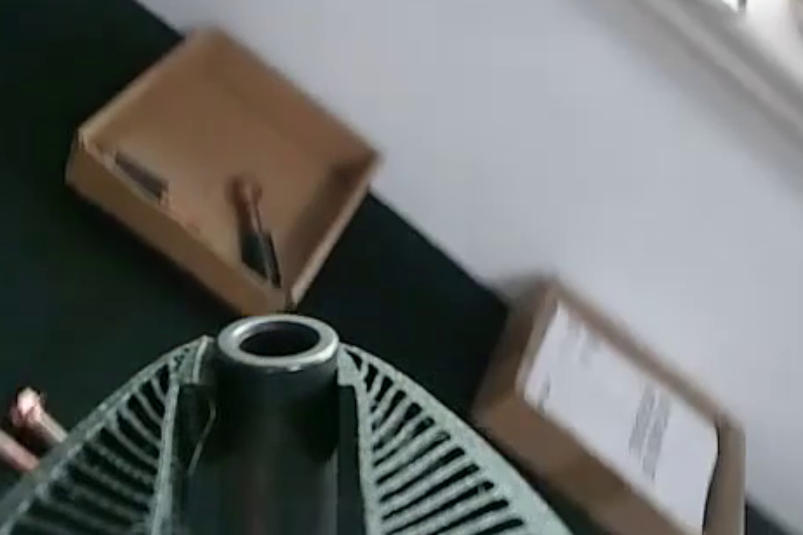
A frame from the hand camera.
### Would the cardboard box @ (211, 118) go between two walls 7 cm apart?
nope

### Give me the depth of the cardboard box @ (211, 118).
About 56 cm from the camera.

